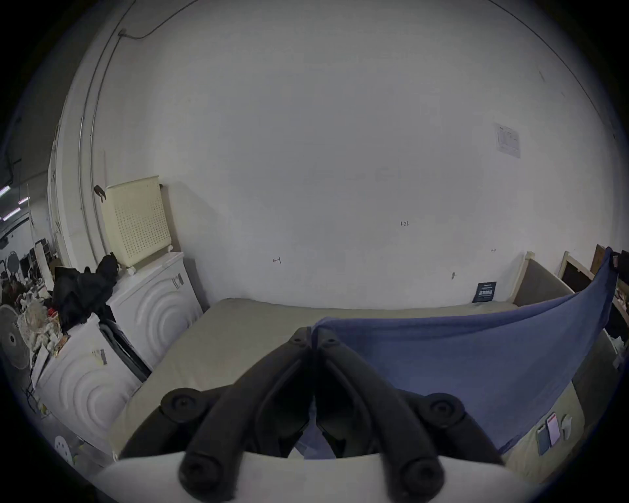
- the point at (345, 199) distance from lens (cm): 79.5
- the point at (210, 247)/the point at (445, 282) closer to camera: point at (445, 282)
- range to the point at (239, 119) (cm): 70.1
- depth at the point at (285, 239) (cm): 91.6
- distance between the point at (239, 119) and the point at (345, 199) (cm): 65.2
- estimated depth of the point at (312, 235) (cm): 88.4
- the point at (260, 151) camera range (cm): 75.9
